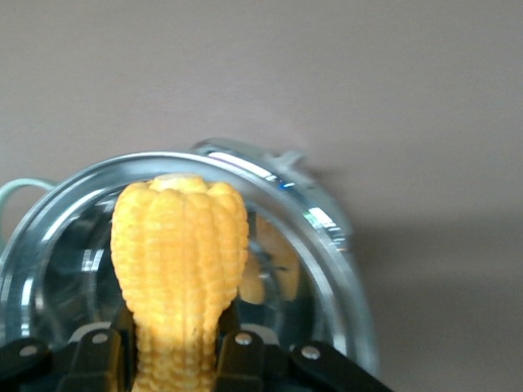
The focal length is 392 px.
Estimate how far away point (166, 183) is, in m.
0.139
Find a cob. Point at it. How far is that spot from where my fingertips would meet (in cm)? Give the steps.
Where the fingertips would meet: at (183, 309), depth ≈ 16.4 cm
Cob: at (179, 272), depth ≈ 12.4 cm
Forward = object depth − fingertip depth = 12.4 − 16.4 = -4.0 cm
Right of the fingertips ≈ 0.1 cm
Down from the fingertips ≈ -2.6 cm
Straight-line distance = √(forward² + right² + down²) = √((-4.0)² + 0.1² + (-2.6)²) = 4.8 cm
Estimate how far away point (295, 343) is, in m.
0.265
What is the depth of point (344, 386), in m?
0.095
